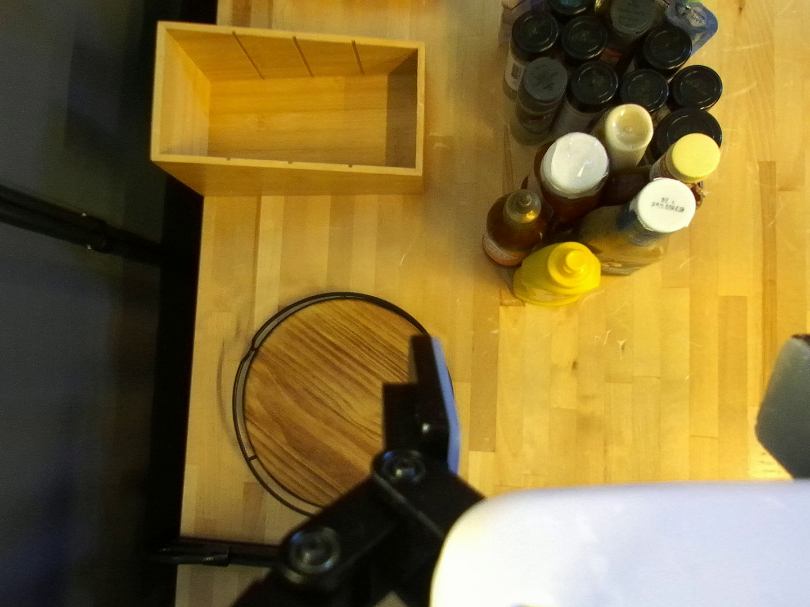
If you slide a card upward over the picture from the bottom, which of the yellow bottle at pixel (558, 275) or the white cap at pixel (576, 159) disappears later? the white cap
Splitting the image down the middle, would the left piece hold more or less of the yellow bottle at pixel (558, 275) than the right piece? less
